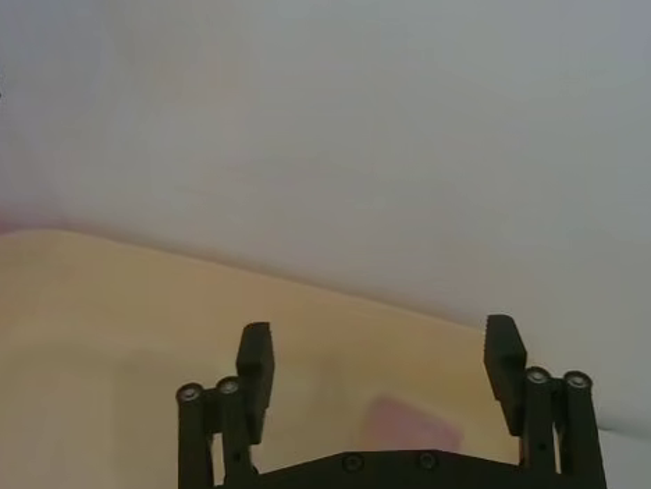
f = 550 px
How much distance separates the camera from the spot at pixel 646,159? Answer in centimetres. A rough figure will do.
28

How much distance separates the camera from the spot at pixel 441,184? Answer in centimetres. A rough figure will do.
30

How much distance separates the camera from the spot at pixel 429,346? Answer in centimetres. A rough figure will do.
34

